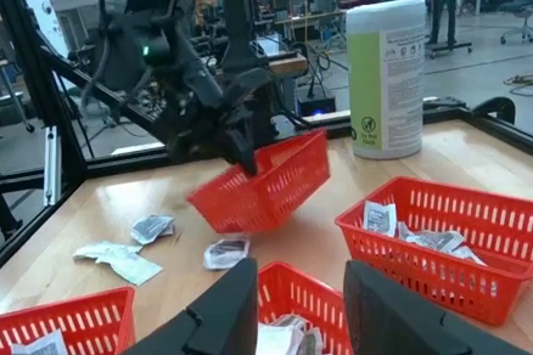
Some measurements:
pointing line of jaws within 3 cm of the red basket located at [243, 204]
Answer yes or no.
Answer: No
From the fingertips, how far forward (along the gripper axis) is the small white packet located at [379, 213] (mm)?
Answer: 242
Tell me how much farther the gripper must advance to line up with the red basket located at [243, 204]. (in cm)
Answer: 30
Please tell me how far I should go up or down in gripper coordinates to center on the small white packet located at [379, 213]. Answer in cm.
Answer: down by 6
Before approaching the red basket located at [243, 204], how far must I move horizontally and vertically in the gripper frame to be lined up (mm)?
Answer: left by 34; down by 77
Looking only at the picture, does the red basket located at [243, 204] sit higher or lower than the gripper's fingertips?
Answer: Higher
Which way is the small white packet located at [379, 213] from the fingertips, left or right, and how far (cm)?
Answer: right by 9
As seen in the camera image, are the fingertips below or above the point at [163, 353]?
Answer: Above
